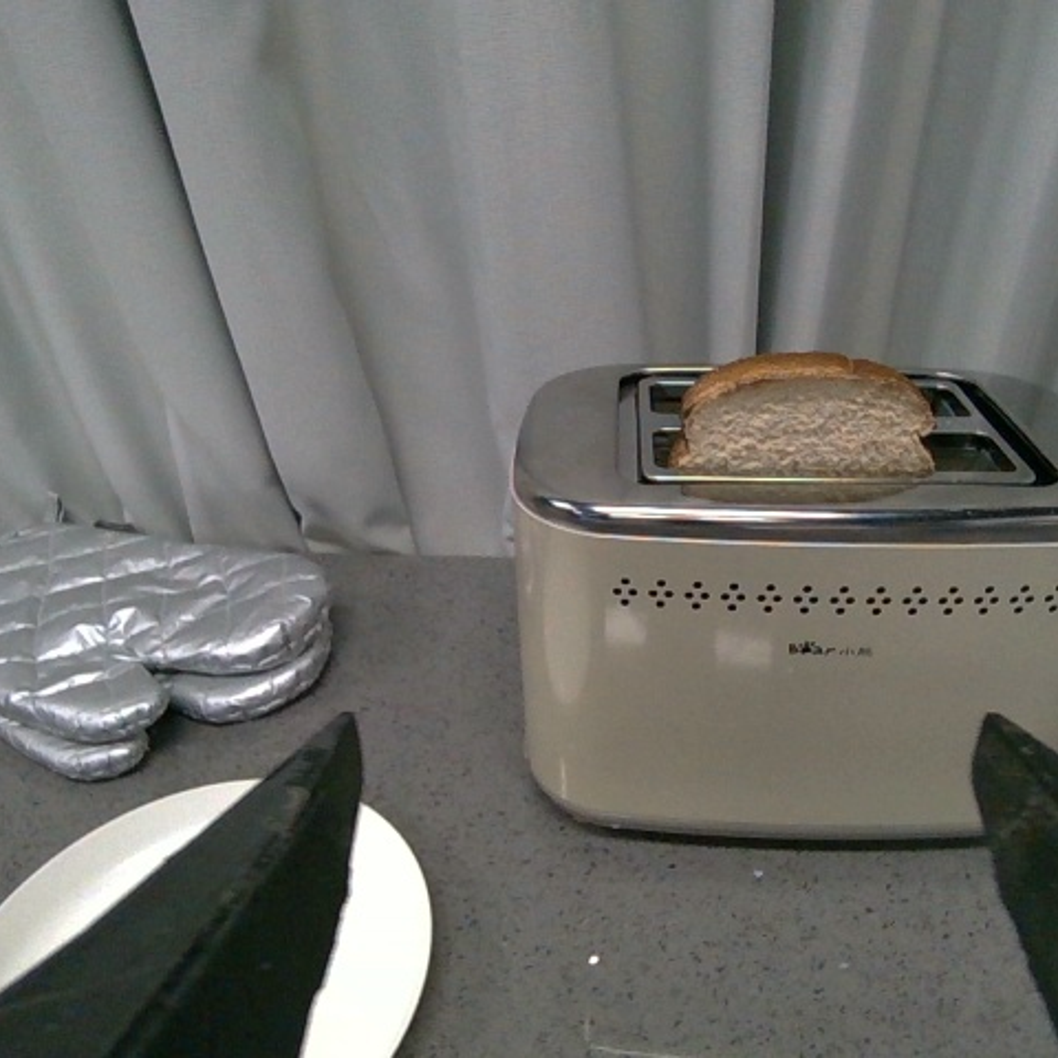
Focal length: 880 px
Q: Suppose a sheet of paper hides the photo's left half. Would most of the toaster be hidden?
A: no
Q: Would you need to subtract from the toaster's x-coordinate to reach the centre's x?
A: yes
